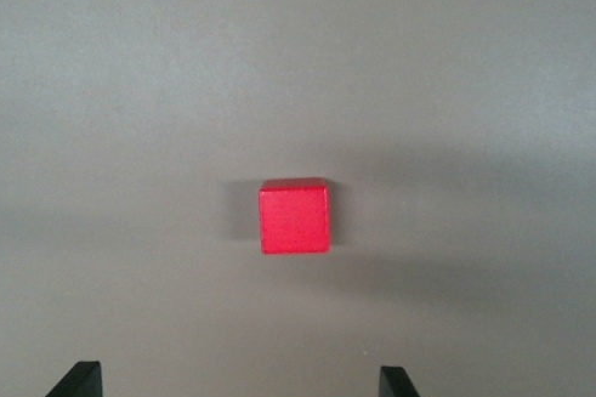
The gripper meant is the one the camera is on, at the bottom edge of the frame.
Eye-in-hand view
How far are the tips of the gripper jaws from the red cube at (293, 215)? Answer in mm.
191 mm

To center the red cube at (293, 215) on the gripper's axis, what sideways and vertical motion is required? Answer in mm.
26 mm right, 47 mm up

